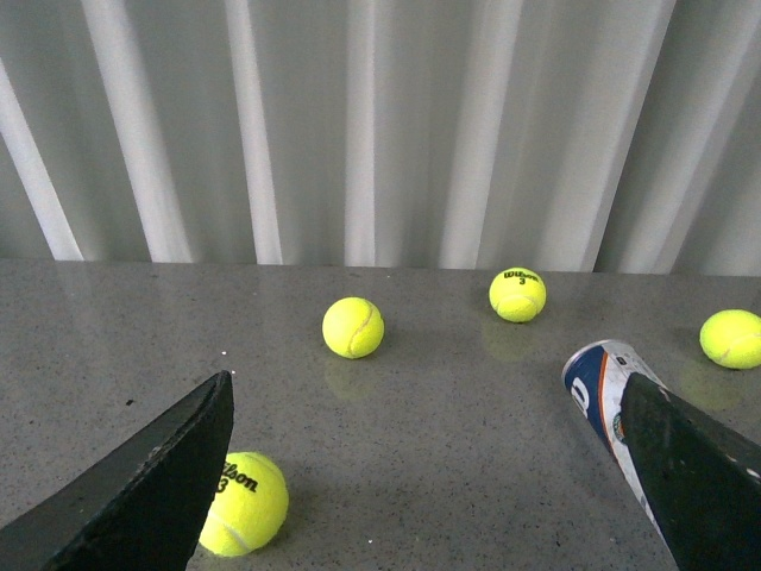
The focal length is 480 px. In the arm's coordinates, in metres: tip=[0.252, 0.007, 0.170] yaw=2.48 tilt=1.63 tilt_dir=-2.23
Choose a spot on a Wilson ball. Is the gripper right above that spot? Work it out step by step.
Wilson ball: at (244, 503)
Spot straight below the gripper: below the picture
Error right in the picture: about -0.092 m
Error up in the picture: about 0.133 m
Picture right, in the arm's axes = (cos(yaw), sin(yaw)) = (cos(2.48), sin(2.48)) = (-0.789, 0.614)
Picture up, in the arm's axes = (-sin(yaw), cos(yaw)) = (-0.614, -0.789)
Move = error right * picture right + error up * picture up = -0.092 * (-0.789, 0.614) + 0.133 * (-0.614, -0.789) = (-0.009, -0.161) m
Target = tip + move = (0.252, 0.007) + (-0.009, -0.161) = (0.243, -0.154) m
Length of the move = sqrt((-0.009)^2 + (-0.161)^2) = 0.161 m
Lined up (within 0.02 m)? 0.161 >= 0.02, so no
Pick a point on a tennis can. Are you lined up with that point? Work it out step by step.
Tennis can: at (598, 383)
Spot straight below the gripper: below the picture
Error right in the picture: about 0.173 m
Error up in the picture: about 0.227 m
Picture right, in the arm's axes = (cos(yaw), sin(yaw)) = (cos(2.48), sin(2.48)) = (-0.789, 0.614)
Picture up, in the arm's axes = (-sin(yaw), cos(yaw)) = (-0.614, -0.789)
Move = error right * picture right + error up * picture up = 0.173 * (-0.789, 0.614) + 0.227 * (-0.614, -0.789) = (-0.276, -0.073) m
Target = tip + move = (0.252, 0.007) + (-0.276, -0.073) = (-0.024, -0.066) m
Length of the move = sqrt((-0.276)^2 + (-0.073)^2) = 0.285 m
Lined up (within 0.02 m)? 0.285 >= 0.02, so no
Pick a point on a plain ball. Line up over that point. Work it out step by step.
Plain ball: at (352, 327)
Spot straight below the gripper: below the picture
Error right in the picture: about -0.032 m
Error up in the picture: about 0.347 m
Picture right, in the arm's axes = (cos(yaw), sin(yaw)) = (cos(2.48), sin(2.48)) = (-0.789, 0.614)
Picture up, in the arm's axes = (-sin(yaw), cos(yaw)) = (-0.614, -0.789)
Move = error right * picture right + error up * picture up = -0.032 * (-0.789, 0.614) + 0.347 * (-0.614, -0.789) = (-0.188, -0.293) m
Target = tip + move = (0.252, 0.007) + (-0.188, -0.293) = (0.064, -0.286) m
Length of the move = sqrt((-0.188)^2 + (-0.293)^2) = 0.348 m
Already lined up (within 0.02 m)? 0.348 >= 0.02, so no
